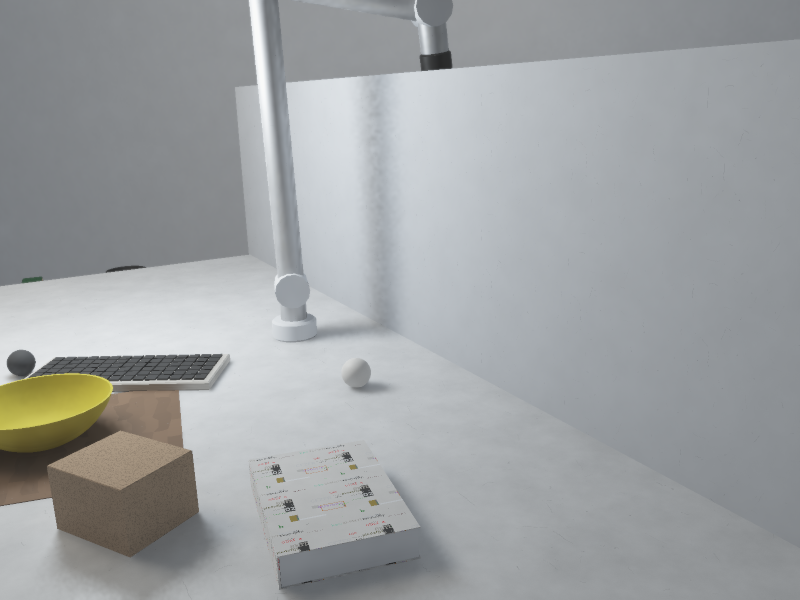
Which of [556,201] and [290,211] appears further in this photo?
[290,211]

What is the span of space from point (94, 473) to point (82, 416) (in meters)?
0.217

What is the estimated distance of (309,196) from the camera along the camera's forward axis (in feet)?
5.466

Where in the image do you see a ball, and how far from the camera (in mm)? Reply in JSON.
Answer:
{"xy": [356, 372], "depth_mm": 1107}

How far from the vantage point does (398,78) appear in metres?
1.239

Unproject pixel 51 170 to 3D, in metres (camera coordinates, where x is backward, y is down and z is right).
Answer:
(-4.140, -0.716, -1.928)

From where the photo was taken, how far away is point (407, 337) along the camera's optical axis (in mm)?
1352

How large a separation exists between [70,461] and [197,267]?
1.264 m

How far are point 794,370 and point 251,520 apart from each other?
0.550 m

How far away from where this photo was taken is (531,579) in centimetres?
67.4

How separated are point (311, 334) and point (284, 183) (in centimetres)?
27.6

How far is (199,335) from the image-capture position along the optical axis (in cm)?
140.7

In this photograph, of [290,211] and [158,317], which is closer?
[290,211]

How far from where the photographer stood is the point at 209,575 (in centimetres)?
69.3

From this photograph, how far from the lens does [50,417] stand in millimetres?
1036

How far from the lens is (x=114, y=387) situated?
1.139 metres

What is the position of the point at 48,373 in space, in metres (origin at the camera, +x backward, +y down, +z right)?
(-1.181, 0.116, -0.555)
